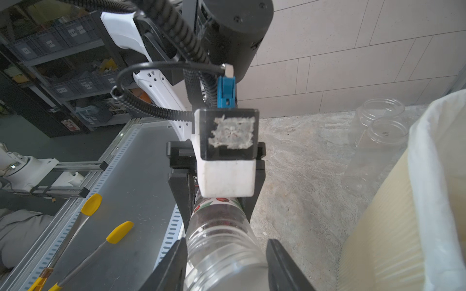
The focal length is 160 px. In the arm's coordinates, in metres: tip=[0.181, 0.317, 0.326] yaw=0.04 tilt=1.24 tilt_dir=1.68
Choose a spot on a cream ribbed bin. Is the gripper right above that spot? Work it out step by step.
Cream ribbed bin: at (378, 238)
Where the gripper would land: (227, 247)
Gap right in the image ≈ 0.151 m
Gap up in the image ≈ 0.035 m
Image right, in the arm's axes = (cos(yaw), sin(yaw)) = (cos(0.04), sin(0.04)) = (0.999, 0.040)
Image up, in the arm's axes = (-sin(yaw), cos(yaw)) = (-0.040, 0.999)
Move = gap right * image right + gap up * image up = 0.151 * (0.999, 0.040) + 0.035 * (-0.040, 0.999) = (0.149, 0.041) m
Goal = tip + move = (0.181, 0.317) + (0.149, 0.041) = (0.330, 0.358) m
Distance to move = sqrt(0.149^2 + 0.041^2) = 0.155 m
Lined up (within 0.02 m)? 0.155 >= 0.02, so no
